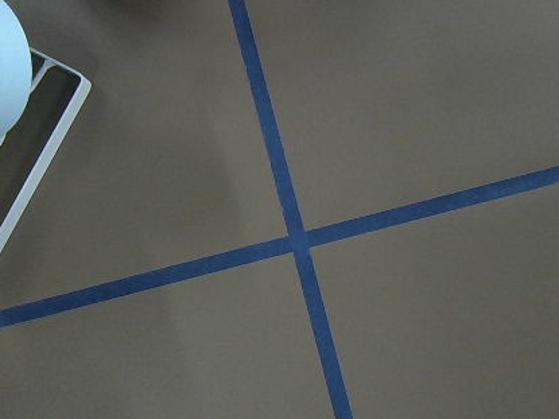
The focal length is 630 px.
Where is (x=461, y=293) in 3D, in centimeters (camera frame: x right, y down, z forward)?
(10.7, 4.9, 36.6)

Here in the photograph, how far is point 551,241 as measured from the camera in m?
0.366

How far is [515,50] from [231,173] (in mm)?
189

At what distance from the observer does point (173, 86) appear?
38.3cm

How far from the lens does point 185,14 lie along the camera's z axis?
0.386 meters

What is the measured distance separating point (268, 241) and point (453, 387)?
13.6 cm

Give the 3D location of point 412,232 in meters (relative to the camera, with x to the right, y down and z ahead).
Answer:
(0.079, 0.014, 0.370)

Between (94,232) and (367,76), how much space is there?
188 millimetres

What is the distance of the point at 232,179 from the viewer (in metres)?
0.377

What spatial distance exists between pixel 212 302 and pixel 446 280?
0.454 ft

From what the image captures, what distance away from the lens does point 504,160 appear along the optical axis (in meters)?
0.371

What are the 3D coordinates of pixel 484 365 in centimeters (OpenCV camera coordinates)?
(11.9, 9.1, 36.2)

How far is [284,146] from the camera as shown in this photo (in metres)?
0.377

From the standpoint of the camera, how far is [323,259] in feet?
1.216

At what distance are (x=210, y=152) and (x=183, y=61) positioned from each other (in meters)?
0.059

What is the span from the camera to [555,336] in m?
0.362

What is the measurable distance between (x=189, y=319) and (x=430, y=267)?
0.145 metres

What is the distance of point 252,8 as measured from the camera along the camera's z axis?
385 mm
